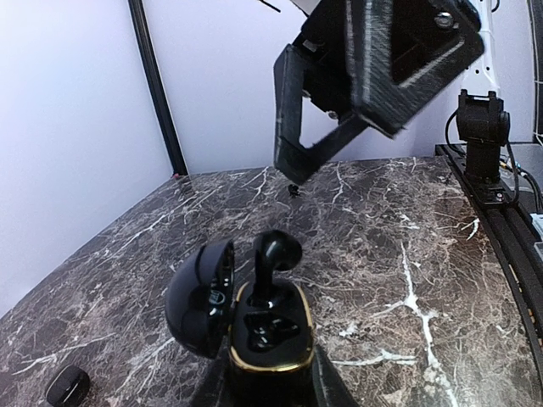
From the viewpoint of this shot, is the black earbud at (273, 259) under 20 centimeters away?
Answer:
Yes
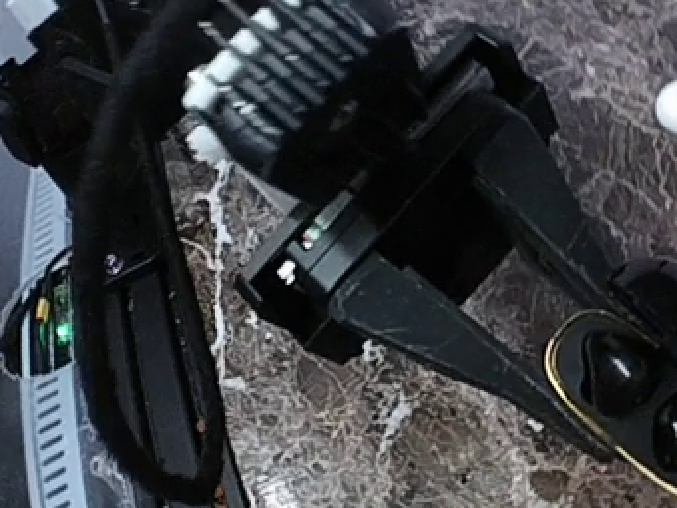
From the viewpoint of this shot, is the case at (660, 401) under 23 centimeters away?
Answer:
Yes
